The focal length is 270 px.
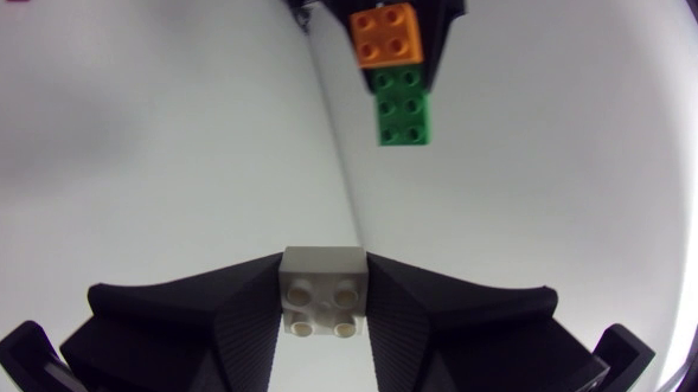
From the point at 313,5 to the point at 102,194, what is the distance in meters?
0.96

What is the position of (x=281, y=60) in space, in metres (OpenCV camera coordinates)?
(-0.149, -0.306, 0.543)

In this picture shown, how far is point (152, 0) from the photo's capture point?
19.9cm

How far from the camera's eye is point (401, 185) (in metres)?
0.69

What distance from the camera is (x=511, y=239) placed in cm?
58.6

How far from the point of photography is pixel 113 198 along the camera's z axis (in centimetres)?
14.9

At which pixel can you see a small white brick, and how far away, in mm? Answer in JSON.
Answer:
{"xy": [325, 291], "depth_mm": 98}

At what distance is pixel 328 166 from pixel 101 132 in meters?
0.52

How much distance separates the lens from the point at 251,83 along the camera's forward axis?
1.303ft

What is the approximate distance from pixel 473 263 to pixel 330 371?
1.424 feet

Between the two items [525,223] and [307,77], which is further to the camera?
[307,77]

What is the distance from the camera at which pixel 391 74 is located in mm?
142

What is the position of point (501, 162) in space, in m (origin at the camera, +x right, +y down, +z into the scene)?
(0.387, -0.080, 0.599)

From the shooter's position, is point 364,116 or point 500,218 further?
point 364,116

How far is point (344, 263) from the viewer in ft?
0.34

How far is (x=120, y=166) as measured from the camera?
0.16 m

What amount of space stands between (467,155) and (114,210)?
27.04 inches

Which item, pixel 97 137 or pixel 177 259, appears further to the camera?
pixel 177 259
